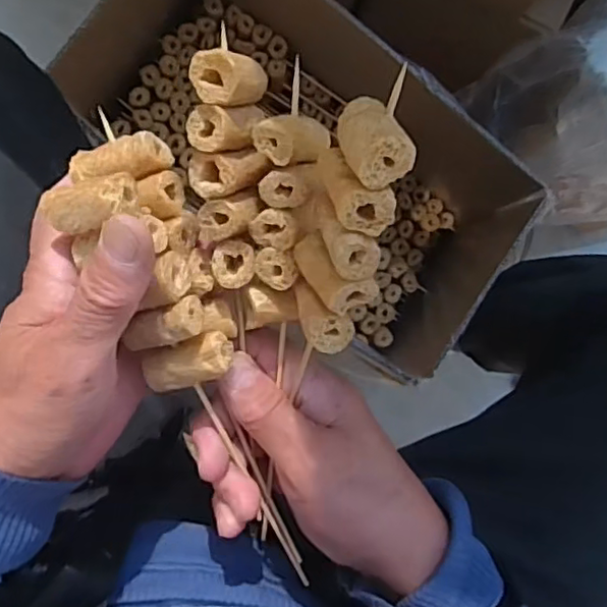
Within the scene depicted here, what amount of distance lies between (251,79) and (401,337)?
16.42 inches

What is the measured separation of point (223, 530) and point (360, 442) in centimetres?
7.8

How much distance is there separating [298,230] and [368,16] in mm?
549

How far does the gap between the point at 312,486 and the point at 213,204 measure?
0.13 metres

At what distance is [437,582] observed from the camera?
11.16 inches

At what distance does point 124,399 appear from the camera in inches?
11.43

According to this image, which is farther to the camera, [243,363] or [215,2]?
[215,2]

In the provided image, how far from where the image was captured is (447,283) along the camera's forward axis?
62.5 centimetres

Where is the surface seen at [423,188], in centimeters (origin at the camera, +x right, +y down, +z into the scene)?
(12.8, -12.2, 67.8)

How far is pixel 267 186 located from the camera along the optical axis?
25.2 centimetres

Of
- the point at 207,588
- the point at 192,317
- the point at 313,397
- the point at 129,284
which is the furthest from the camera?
the point at 207,588

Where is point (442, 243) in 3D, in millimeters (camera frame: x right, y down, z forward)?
(155, -67, 710)

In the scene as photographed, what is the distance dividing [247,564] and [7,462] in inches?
6.13

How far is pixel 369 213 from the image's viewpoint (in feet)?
0.72

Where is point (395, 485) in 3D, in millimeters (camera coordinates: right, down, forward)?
(41, 81, 284)

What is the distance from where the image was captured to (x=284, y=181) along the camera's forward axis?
0.815 feet

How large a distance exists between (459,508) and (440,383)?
0.58m

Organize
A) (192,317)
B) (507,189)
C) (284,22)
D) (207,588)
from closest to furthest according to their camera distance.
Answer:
(192,317) < (207,588) < (284,22) < (507,189)

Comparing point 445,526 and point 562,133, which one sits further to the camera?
point 562,133

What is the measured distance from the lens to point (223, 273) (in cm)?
26.5

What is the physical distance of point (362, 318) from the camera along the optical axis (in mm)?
624

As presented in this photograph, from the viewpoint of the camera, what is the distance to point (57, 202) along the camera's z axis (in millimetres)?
245

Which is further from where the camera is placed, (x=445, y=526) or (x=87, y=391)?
(x=445, y=526)
